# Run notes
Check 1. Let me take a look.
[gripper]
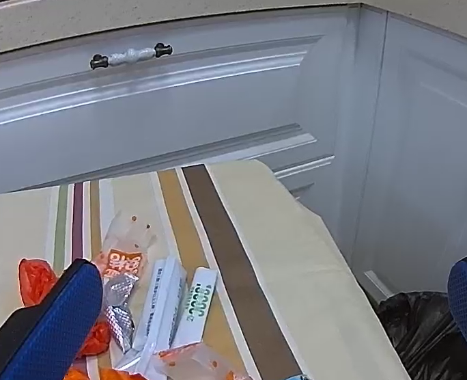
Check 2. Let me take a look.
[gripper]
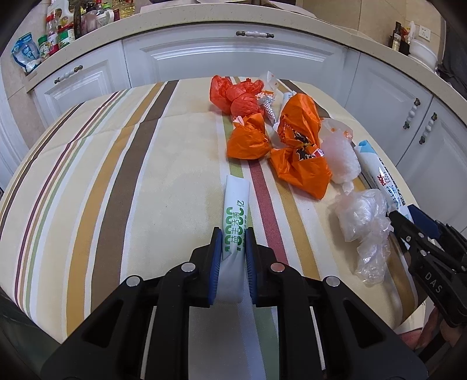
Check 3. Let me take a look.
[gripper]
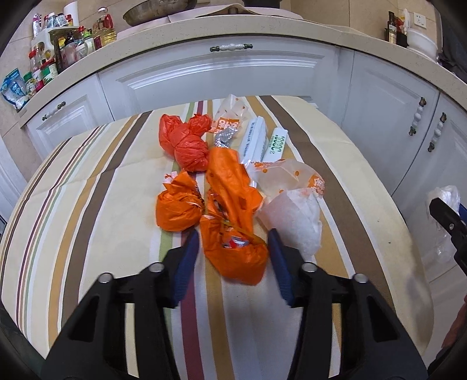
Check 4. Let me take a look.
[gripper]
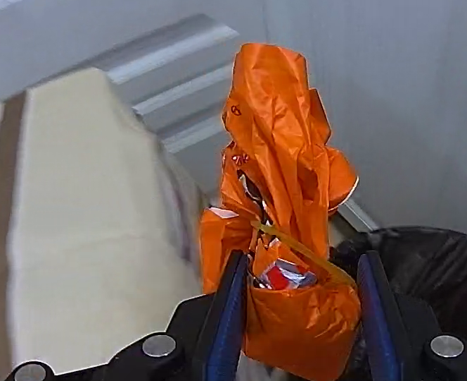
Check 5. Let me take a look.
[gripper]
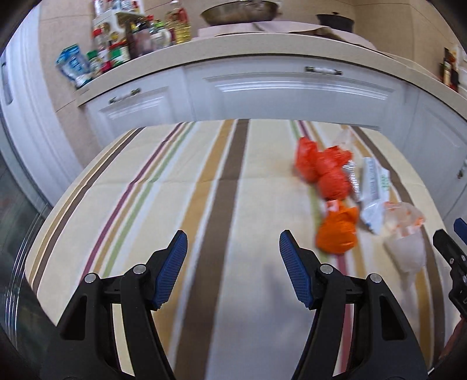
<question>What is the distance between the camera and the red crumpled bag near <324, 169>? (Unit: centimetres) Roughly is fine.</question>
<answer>approximately 21 centimetres</answer>
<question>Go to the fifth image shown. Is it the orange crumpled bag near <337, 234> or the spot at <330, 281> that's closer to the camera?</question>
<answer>the spot at <330, 281></answer>
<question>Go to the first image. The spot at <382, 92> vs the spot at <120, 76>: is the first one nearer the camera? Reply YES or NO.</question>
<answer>NO</answer>
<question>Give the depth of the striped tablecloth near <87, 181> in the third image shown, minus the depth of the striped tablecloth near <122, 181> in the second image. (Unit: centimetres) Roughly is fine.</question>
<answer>5 centimetres</answer>
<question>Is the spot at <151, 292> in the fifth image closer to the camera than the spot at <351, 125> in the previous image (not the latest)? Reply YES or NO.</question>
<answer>YES</answer>
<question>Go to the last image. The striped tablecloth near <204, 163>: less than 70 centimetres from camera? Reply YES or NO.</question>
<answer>YES</answer>
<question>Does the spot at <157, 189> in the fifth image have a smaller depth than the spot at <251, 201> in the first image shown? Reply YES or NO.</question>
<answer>YES</answer>
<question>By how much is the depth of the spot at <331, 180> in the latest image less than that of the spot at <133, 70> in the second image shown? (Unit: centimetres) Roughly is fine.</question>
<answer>21 centimetres</answer>
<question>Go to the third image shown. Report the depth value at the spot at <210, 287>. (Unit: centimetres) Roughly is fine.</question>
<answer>approximately 12 centimetres</answer>
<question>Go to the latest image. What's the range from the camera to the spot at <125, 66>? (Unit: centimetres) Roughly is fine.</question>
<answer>approximately 36 centimetres</answer>
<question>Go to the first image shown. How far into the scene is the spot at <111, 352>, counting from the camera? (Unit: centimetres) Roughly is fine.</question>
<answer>approximately 32 centimetres</answer>
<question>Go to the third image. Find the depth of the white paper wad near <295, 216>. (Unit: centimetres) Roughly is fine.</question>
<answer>approximately 12 centimetres</answer>
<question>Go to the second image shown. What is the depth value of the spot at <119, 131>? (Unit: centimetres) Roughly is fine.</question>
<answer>approximately 23 centimetres</answer>
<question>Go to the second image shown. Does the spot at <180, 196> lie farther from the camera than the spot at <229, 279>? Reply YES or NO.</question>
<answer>YES</answer>
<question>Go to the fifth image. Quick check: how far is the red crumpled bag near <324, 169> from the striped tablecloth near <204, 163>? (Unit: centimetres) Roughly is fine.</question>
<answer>approximately 19 centimetres</answer>
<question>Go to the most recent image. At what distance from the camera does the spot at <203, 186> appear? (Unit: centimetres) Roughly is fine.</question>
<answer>approximately 26 centimetres</answer>
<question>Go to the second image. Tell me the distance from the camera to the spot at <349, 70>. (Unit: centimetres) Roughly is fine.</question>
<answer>approximately 51 centimetres</answer>
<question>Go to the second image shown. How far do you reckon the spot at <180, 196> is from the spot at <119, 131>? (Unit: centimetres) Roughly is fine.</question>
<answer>approximately 18 centimetres</answer>
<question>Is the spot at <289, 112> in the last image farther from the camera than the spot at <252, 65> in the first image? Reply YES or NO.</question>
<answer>NO</answer>
